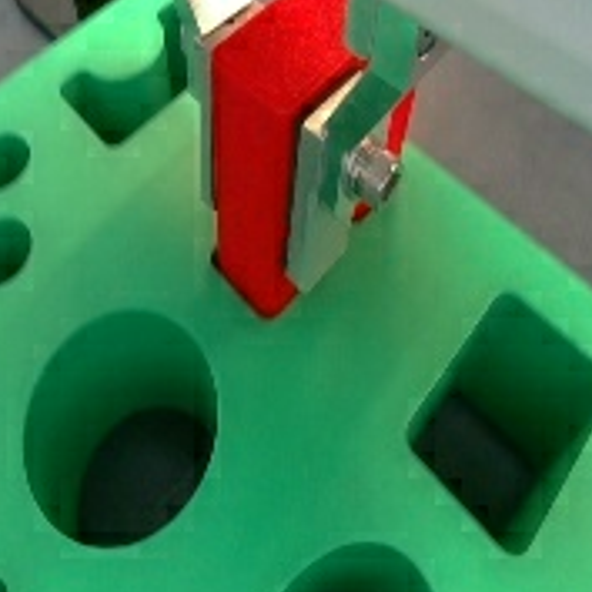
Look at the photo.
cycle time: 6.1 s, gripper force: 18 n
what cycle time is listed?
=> the listed cycle time is 6.1 s.
please estimate depth for the square seen at 516,409
[cm] A rough figure will do. Leave out the unit.
=> 19
Which has more distance from the camera: the surface at 520,403 or the surface at 336,500?
=> surface at 520,403
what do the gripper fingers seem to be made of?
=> they seem to be made of shiny metal.
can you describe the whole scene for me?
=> a gripper with metal fingers is holding a red piece at a slot in a green board. the board has several other openings, some round and some with straight sides. a plain grey surface shows around the board's edges.
Taking depth into account, what's the distance between the surface at 506,118 and the square seen at 516,409, in cm? A rough figure will do. Leave out the unit.
=> 13
depth check: the surface at 382,366 beyond the surface at 436,195?
=> No
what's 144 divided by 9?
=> it's 16
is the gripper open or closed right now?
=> it looks closed around the object between its fingers.
